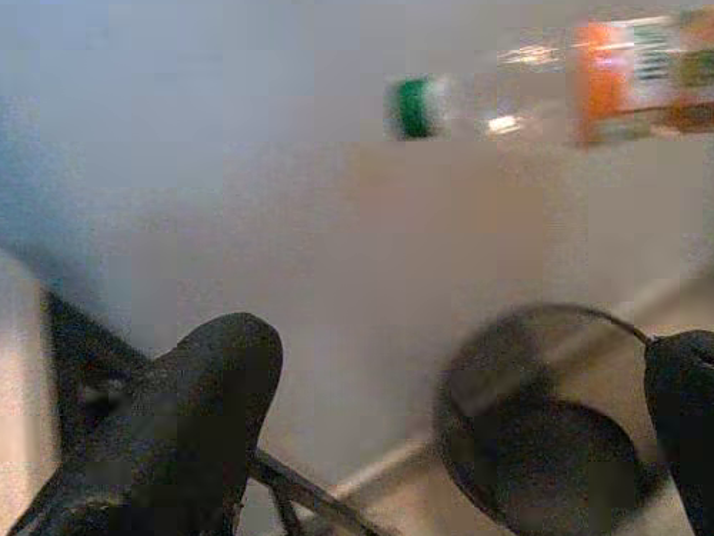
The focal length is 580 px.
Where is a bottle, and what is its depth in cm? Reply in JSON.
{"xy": [693, 72], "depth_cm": 22.1}
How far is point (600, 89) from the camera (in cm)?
23.1
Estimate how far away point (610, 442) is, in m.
0.838
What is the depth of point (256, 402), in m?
0.088
